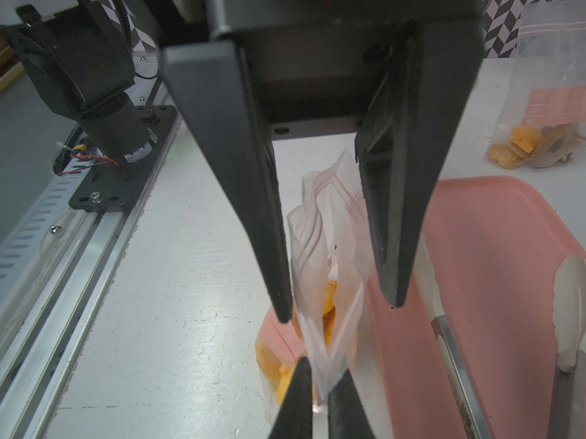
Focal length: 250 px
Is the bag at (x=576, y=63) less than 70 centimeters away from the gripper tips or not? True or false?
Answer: True
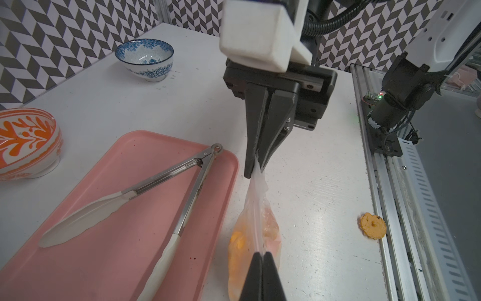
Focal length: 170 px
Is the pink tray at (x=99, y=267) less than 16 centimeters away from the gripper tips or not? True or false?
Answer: False
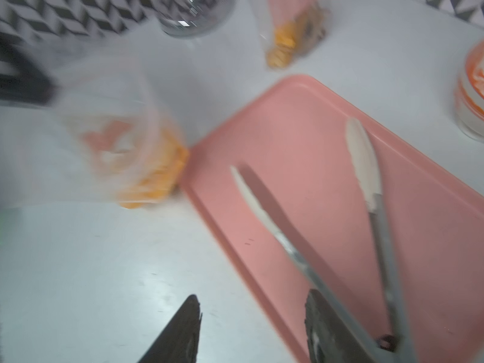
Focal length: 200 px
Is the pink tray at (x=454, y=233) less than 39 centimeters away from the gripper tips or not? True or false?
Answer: True
